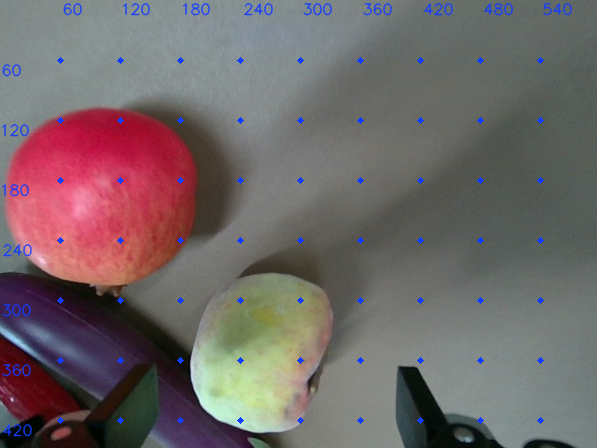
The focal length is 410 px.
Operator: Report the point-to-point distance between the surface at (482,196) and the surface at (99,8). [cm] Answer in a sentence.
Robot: The surface at (99,8) lies at a distance from the surface at (482,196) of about 20.6 centimeters.
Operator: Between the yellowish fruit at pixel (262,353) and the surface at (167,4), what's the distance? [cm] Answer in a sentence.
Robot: The vector from the yellowish fruit at pixel (262,353) to the surface at (167,4) has a length of 16.5 centimeters.
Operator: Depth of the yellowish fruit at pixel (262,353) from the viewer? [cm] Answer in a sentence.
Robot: In this image, the depth of the yellowish fruit at pixel (262,353) is roughly 18.0 centimeters.
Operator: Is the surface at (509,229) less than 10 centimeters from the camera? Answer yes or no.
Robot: No.
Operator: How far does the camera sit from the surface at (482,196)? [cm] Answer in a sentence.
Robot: Measured from the camera, the surface at (482,196) is 20.2 centimeters away.
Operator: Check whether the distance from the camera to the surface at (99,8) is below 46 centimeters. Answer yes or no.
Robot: Yes.
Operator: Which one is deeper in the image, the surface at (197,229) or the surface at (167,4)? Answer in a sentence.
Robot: Checking the surface at (167,4) against the surface at (197,229), the farther from the camera turns out to be the surface at (197,229).
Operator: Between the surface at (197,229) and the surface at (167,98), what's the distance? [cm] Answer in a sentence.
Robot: A string stretched from the surface at (197,229) to the surface at (167,98) would measure 7.0 centimeters.
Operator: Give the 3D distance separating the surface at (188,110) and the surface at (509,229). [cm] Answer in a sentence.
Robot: The 3D distance between the surface at (188,110) and the surface at (509,229) comes to 17.4 centimeters.
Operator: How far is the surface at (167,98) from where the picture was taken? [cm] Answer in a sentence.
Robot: From the lens, the surface at (167,98) is about 20.3 centimeters away.
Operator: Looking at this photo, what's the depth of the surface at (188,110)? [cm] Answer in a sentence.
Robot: Seen from the camera, the surface at (188,110) lies at a depth of 20.4 centimeters.
